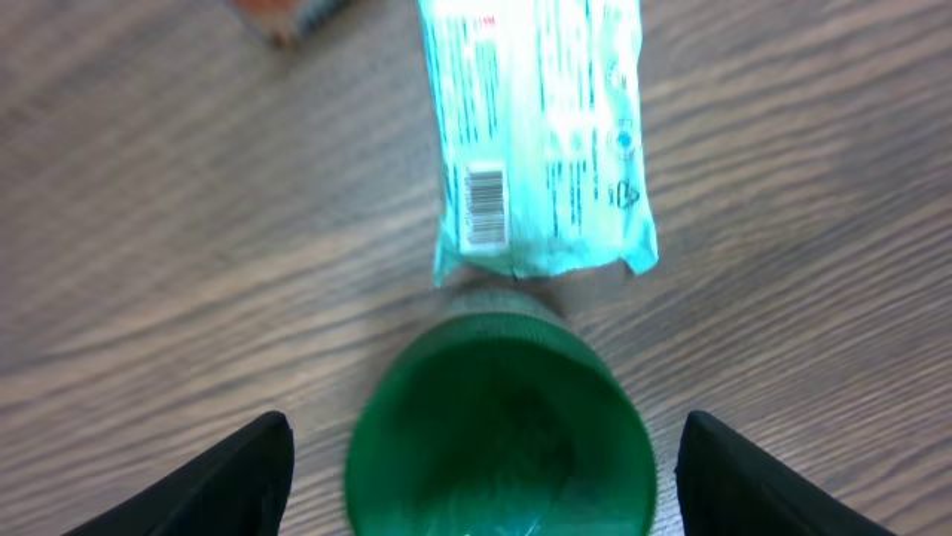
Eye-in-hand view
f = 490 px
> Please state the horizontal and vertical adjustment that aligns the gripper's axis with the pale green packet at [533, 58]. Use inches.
right: 0.7; up: 2.6
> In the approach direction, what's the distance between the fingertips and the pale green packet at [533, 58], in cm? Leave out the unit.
9.5
